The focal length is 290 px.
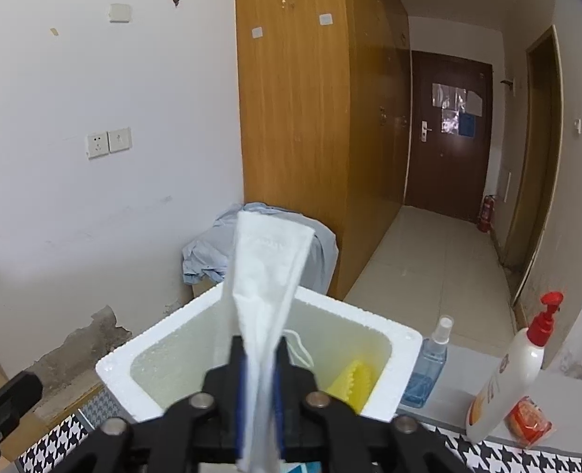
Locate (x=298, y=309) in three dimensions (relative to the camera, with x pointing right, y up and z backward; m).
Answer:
(0.007, -0.062, -0.241)

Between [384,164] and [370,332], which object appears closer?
[370,332]

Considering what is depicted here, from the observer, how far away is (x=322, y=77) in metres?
1.142

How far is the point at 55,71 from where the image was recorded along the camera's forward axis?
22.23 inches

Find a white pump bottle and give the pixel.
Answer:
(507, 387)

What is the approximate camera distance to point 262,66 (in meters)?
1.246

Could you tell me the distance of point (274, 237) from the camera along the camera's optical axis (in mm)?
135

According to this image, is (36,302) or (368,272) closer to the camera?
(36,302)

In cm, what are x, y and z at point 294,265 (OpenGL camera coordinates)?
(0.2, -1.3, -12.6)

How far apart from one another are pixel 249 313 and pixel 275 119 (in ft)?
4.474

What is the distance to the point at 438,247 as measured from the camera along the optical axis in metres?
2.453

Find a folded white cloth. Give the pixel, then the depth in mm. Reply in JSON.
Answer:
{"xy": [265, 289], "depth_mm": 120}

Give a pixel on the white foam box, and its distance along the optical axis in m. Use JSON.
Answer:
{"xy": [399, 333], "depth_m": 0.198}

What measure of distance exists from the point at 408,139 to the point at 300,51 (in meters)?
2.530

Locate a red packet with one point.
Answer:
[532, 425]

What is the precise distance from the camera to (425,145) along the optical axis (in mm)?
3177

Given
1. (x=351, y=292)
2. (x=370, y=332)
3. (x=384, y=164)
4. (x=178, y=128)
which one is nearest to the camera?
(x=370, y=332)

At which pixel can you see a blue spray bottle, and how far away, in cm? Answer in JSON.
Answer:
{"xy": [429, 369], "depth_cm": 27.0}

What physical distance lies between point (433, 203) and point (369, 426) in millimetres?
3793

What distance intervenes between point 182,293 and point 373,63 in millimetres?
1633

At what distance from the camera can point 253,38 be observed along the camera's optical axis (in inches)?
47.13

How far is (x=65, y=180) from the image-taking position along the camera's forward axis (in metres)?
0.713
